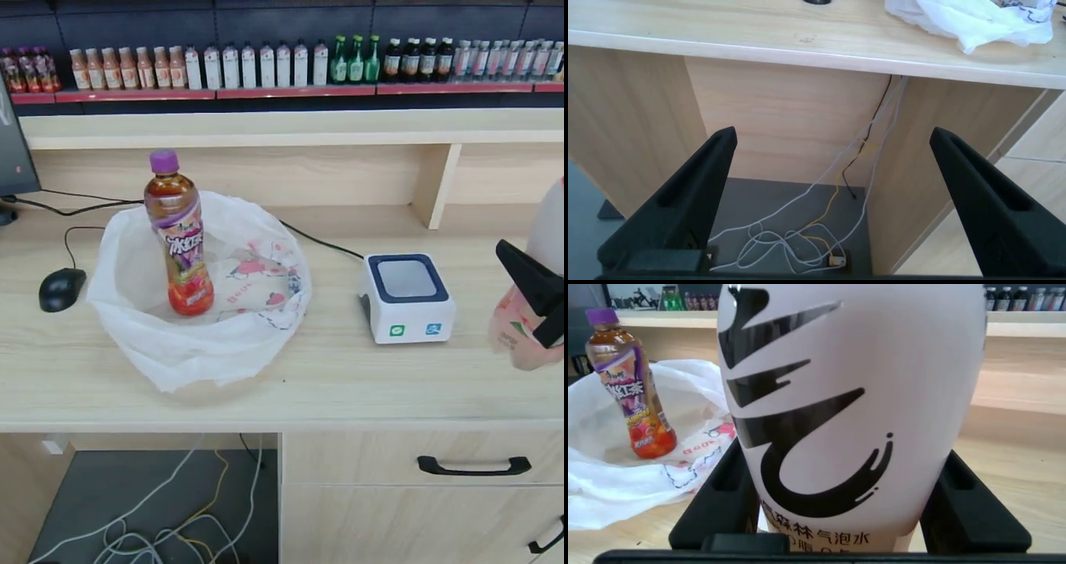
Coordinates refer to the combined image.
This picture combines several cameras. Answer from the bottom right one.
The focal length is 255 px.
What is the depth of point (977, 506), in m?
0.073
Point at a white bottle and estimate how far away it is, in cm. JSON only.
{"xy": [856, 407], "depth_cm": 5.6}
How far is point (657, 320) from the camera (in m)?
0.559
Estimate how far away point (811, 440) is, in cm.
6.1
